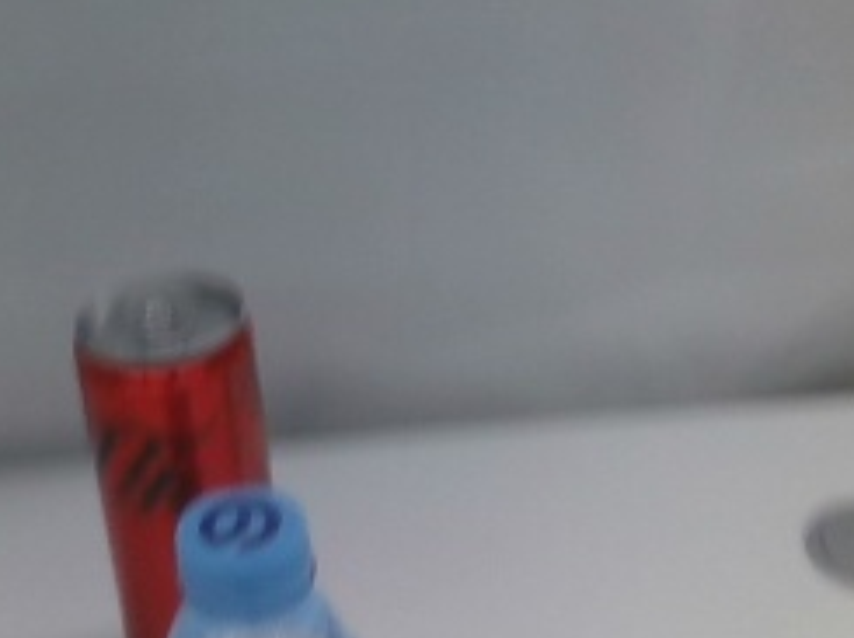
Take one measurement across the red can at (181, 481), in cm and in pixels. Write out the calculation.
Actual size ≈ 5.4 cm
Edge pixels: (102, 494), (267, 467)
Size in the image = √((267 - 102)² + (494 - 467)²) = 167 px
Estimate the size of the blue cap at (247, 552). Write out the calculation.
Actual size ≈ 3.0 cm
Edge pixels: (179, 564), (309, 542)
Size in the image = √((309 - 179)² + (564 - 542)²) = 132 px
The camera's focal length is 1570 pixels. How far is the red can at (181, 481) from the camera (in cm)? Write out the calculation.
Distance from the camera = focal length × actual size / size in the image = 1570 × 5.4 / 167 = 50.8 cm
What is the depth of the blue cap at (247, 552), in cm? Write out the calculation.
Distance from the camera = focal length × actual size / size in the image = 1570 × 3.0 / 132 = 35.7 cm
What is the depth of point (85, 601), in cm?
60.9
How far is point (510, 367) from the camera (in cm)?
70.7
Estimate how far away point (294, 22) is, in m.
0.627
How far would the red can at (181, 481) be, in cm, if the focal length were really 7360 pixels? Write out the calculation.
Distance from the camera = focal length × actual size / size in the image = 7360 × 5.4 / 167 = 238.0 cm
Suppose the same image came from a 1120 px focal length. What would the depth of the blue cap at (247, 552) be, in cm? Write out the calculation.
Distance from the camera = focal length × actual size / size in the image = 1120 × 3.0 / 132 = 25.5 cm
